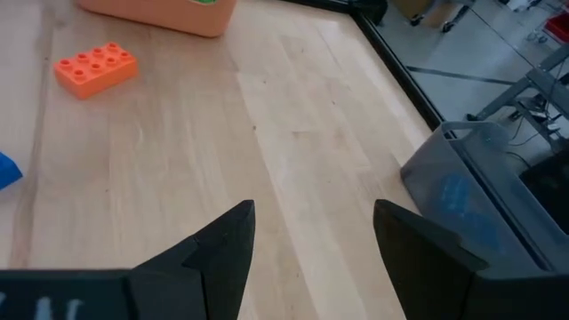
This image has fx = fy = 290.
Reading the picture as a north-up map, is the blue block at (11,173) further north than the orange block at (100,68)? no
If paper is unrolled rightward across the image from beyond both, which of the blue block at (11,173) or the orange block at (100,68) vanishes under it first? the blue block
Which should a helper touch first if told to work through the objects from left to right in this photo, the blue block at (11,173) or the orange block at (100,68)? the blue block
